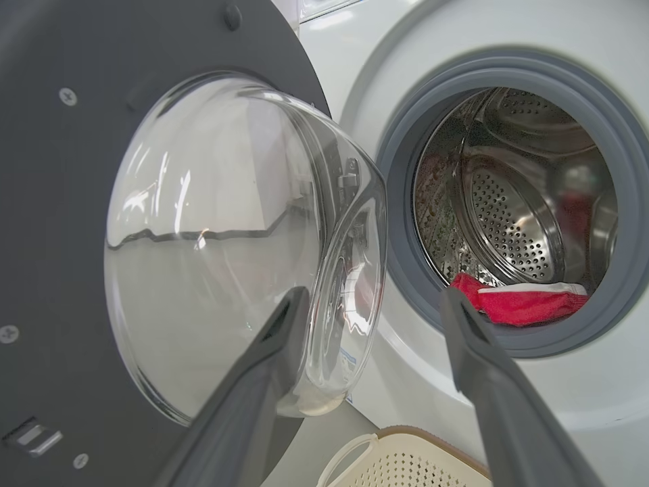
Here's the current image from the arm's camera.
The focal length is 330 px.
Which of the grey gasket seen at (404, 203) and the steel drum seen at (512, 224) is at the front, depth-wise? The grey gasket is closer.
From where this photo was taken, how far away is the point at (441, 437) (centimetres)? 47.8cm or so.
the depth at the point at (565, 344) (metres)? Roughly 0.310m.
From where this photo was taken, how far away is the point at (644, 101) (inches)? Estimated at 8.5in.
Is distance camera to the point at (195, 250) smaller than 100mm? nope
